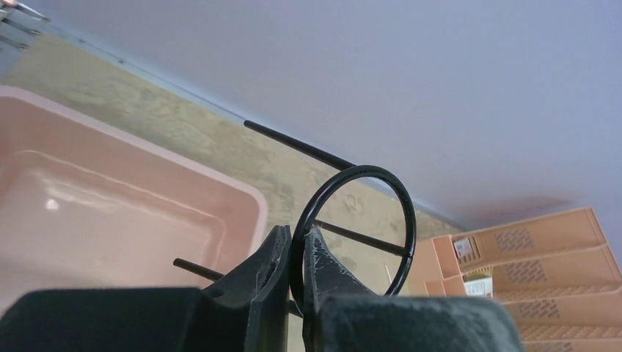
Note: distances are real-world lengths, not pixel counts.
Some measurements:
The straight-line distance between point (344, 57) and point (52, 87) is 40.3 cm.
Going straight from point (361, 49) to point (261, 39) covers 13.6 cm.
The distance from the camera to point (261, 39) comes out to 42.7 cm.
